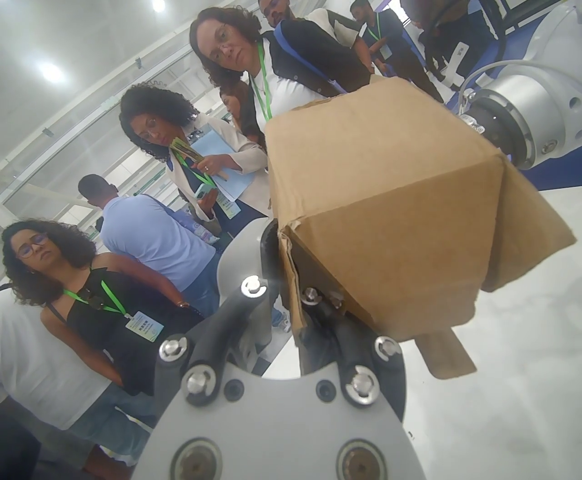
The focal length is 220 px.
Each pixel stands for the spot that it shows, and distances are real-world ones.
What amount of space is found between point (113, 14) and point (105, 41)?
408mm

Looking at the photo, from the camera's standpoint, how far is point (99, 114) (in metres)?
3.627

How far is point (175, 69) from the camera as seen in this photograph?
13.300 ft

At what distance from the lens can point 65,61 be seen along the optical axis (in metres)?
2.810

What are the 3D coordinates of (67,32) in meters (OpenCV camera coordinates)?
(-2.972, -2.865, 2.552)

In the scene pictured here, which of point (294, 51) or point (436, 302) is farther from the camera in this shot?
point (294, 51)

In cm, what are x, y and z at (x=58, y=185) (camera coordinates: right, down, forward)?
(-416.8, -100.8, 377.5)

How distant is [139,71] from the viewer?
11.863ft

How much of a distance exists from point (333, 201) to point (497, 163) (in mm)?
56

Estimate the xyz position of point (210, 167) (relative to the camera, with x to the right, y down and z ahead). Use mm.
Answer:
(-307, -304, 912)

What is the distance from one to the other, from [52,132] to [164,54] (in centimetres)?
236.6

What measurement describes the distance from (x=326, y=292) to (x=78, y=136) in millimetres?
5449

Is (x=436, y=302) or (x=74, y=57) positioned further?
(x=74, y=57)

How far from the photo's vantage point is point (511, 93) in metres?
0.134

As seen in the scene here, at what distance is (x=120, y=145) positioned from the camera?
4.110 meters

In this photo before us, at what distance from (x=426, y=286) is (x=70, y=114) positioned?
5366 millimetres

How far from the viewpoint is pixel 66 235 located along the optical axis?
0.880 metres

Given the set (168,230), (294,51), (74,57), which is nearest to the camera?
(294,51)

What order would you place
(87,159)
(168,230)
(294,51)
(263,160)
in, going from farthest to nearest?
(87,159) > (168,230) > (263,160) > (294,51)

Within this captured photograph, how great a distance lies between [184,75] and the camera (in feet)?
13.892

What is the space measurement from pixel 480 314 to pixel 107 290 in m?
1.236

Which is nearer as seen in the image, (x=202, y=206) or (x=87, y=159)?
(x=202, y=206)

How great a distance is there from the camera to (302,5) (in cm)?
421.2
